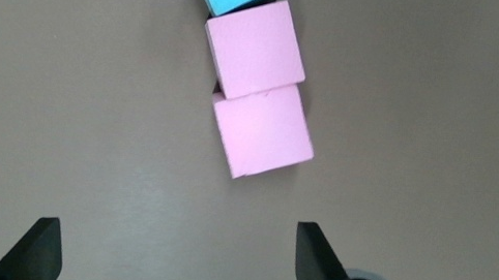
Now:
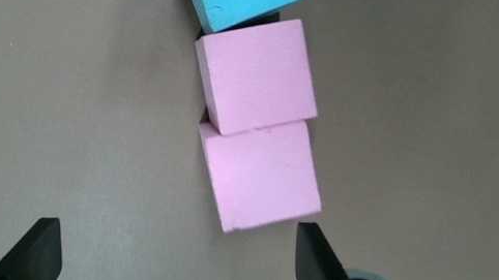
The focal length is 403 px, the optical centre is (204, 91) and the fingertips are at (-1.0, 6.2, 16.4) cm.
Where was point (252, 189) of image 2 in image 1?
[255, 142]
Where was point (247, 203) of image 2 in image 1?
[252, 154]
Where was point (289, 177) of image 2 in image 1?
[285, 132]
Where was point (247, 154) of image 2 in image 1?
[250, 114]
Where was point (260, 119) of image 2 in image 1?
[258, 85]
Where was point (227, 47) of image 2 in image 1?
[227, 27]
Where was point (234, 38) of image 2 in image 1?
[233, 20]
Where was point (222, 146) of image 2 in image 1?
[228, 108]
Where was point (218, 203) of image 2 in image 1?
[228, 154]
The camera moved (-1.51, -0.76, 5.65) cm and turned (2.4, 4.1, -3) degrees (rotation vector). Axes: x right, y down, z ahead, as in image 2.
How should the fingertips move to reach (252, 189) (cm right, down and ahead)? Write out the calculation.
Match in image 1: (255, 142)
Lens distortion: small
Without the rotation = (255, 142) rotated by (-2.4, -4.1, 3) degrees = (223, 161)
Shift in x = 223 − 252 = -29 px
Pixels from centre = 223 − 204 = 19 px
Depth = (focal length × move right − pixels from centre × move ahead) ÷ shift = (403 × (-1.51) − 19 × 5.65) ÷ (-29) = (-608.53 − 107.35) ÷ (-29) = -715.88 ÷ (-29) = 24.7 cm
Right of the camera = (x − centre x) × depth ÷ focal length = (252 − 204) × 24.7 ÷ 403 = 2.9 cm
Down from the camera = (y − centre y) × depth ÷ focal length = (189 − 91) × 24.7 ÷ 403 = 6.0 cm
From the fingertips = (right, down, depth) − fingertips = (2.9, 6.0, 24.7) − (-1.0, 6.2, 16.4) = (3.9, -0.2, 8.3) cm
Between the fingers? no
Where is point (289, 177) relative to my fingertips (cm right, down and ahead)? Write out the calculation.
Match in image 1: (285, 132)
Lens distortion: small
Without the rotation = (285, 132) rotated by (-2.4, -4.1, 3) degrees = (253, 152)
Shift in x = 253 − 289 = -36 px
Pixels from centre = 253 − 204 = 49 px
Depth = (focal length × move right − pixels from centre × move ahead) ÷ shift = (403 × (-1.51) − 49 × 5.65) ÷ (-36) = (-608.53 − 276.85) ÷ (-36) = -885.38 ÷ (-36) = 24.6 cm
Right of the camera = (x − centre x) × depth ÷ focal length = (289 − 204) × 24.6 ÷ 403 = 5.2 cm
Down from the camera = (y − centre y) × depth ÷ focal length = (177 − 91) × 24.6 ÷ 403 = 5.2 cm
From the fingertips = (right, down, depth) − fingertips = (5.2, 5.2, 24.6) − (-1.0, 6.2, 16.4) = (6.2, -1.0, 8.2) cm
Between the fingers? no
